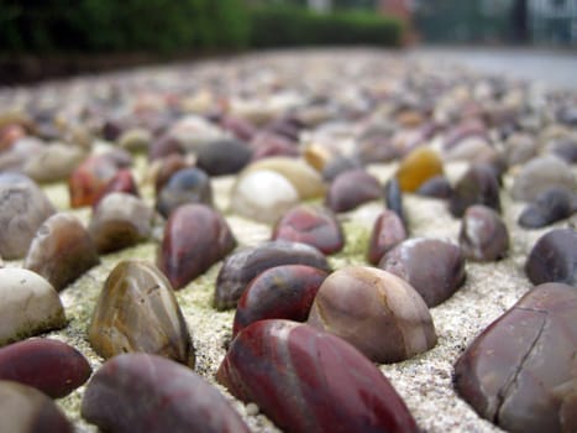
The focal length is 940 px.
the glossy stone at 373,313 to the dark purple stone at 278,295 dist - 36 millimeters
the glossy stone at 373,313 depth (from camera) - 320 millimeters
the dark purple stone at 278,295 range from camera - 335 millimeters
